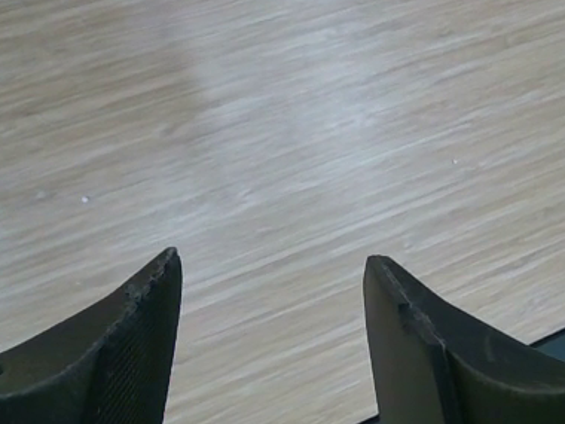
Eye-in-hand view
Q: Of the spot at pixel (x=397, y=319) and the spot at pixel (x=482, y=347), which is a longer way from the camera?
A: spot at pixel (x=397, y=319)
Q: Which one is farther, camera-wise: the spot at pixel (x=118, y=387) or the spot at pixel (x=104, y=240)?
A: spot at pixel (x=104, y=240)
Q: How far from the camera would you say the spot at pixel (x=324, y=316) is? Use millimeters. Just the number.
A: 347
Q: Distance between the spot at pixel (x=397, y=319) and the spot at pixel (x=118, y=387) please
Use millimeters. Just the number.
A: 51
Q: I'd like to know the distance between the spot at pixel (x=324, y=316) and the spot at pixel (x=482, y=347). Use millimeters. Just the number.
A: 263
Q: Estimate the camera's range to the spot at pixel (x=421, y=316). Use millimeters. Just the number.
A: 101
Q: What's the depth to the spot at pixel (x=20, y=51)? Use millimeters. Just the number.
A: 261
